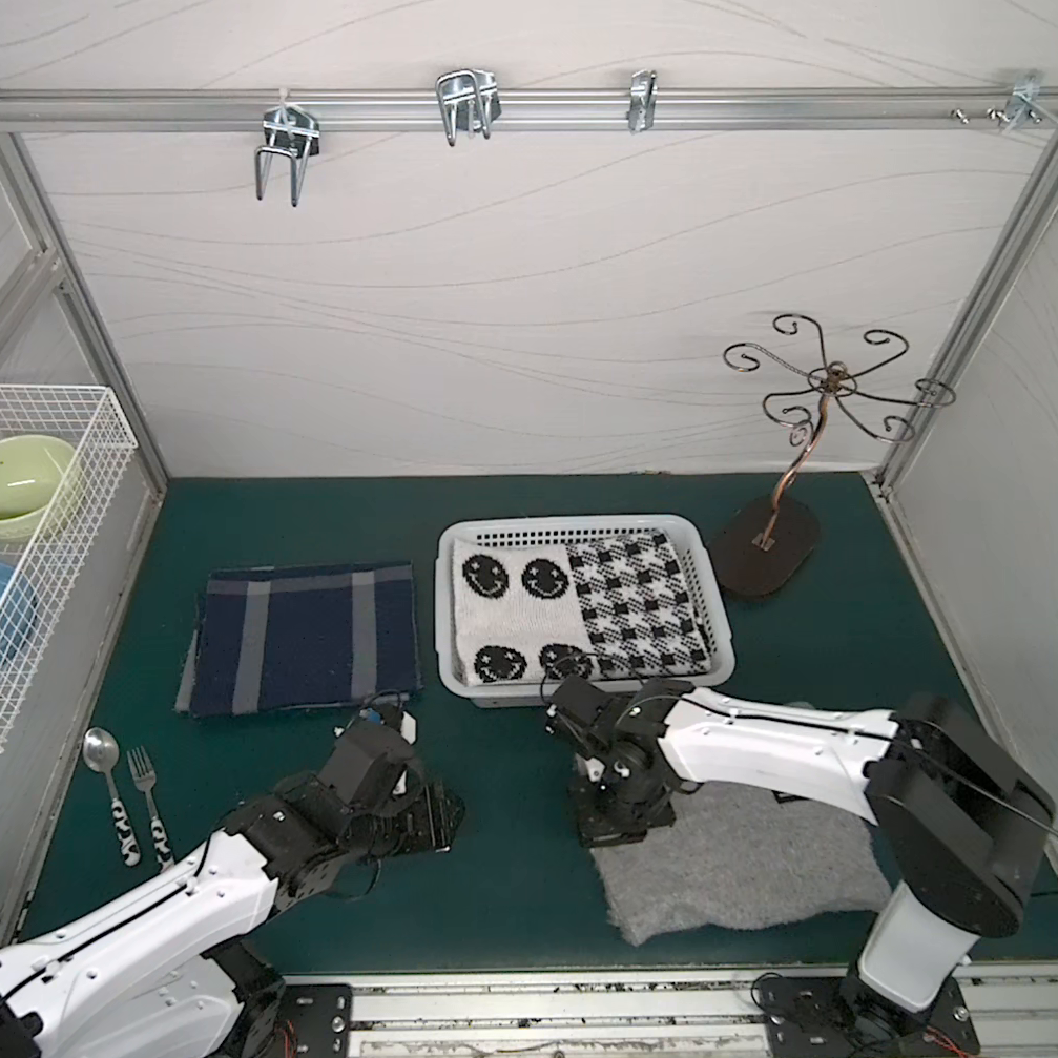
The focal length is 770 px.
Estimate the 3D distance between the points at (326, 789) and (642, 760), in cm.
26.6
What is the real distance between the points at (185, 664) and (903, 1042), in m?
0.874
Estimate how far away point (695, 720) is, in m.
0.605
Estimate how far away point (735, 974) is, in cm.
80.8
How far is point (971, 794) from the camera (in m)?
0.498
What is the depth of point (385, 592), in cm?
106.2
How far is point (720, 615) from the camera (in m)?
0.944
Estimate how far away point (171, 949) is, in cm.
49.9
